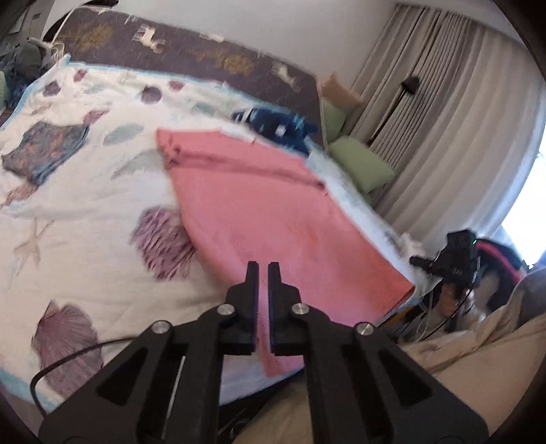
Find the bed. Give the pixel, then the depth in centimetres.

column 85, row 239, 18.2 cm

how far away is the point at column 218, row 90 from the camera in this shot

91.3 cm

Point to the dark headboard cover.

column 205, row 61

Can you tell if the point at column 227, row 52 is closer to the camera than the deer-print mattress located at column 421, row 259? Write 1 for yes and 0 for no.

can't see any deer-print mattress

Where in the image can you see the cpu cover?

cpu cover not found

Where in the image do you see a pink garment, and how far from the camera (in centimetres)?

column 273, row 219, 31.8 cm

